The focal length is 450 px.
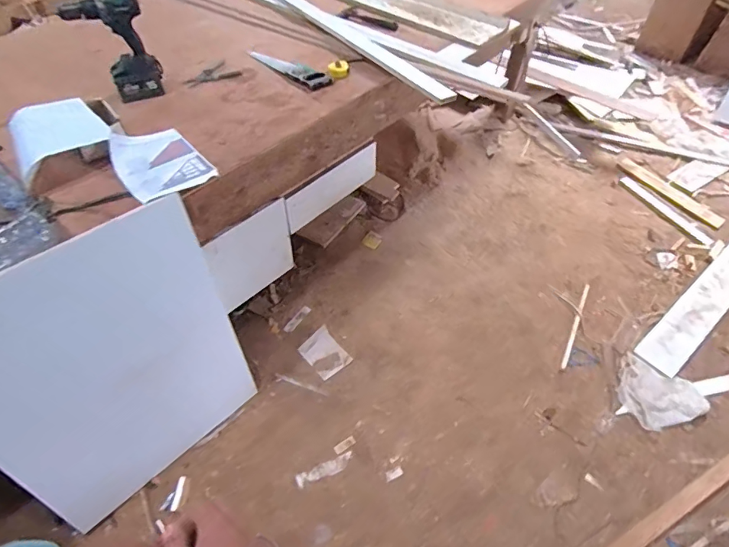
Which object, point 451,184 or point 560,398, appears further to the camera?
point 451,184

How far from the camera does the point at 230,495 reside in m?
1.405

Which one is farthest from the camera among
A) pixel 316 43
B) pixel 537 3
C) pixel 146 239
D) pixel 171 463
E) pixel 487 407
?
pixel 537 3

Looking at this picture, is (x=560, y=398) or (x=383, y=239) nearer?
(x=560, y=398)

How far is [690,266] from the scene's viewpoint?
6.674 ft

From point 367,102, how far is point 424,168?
0.864m

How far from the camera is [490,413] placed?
1.594m

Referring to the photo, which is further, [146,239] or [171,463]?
[171,463]

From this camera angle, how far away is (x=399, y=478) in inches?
57.07

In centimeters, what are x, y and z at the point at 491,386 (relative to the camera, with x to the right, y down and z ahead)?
(46.9, 41.6, 166.8)

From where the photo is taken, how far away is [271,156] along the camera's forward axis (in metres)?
1.328

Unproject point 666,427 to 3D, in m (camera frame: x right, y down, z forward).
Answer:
(1.055, 0.537, 1.574)

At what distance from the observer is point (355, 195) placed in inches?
87.74

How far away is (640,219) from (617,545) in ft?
4.969

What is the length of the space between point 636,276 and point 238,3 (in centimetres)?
200.4

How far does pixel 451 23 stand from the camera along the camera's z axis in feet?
5.864

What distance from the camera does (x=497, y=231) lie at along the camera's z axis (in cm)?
220.7

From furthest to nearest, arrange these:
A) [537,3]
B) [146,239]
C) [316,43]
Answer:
[537,3]
[316,43]
[146,239]

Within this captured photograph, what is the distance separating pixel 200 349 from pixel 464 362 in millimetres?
956

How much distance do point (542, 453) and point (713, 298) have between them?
1.089m

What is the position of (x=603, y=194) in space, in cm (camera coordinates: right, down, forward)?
(122.7, -40.5, 231.4)

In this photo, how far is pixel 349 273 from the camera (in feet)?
6.681

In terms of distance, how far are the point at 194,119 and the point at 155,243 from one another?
45.8cm
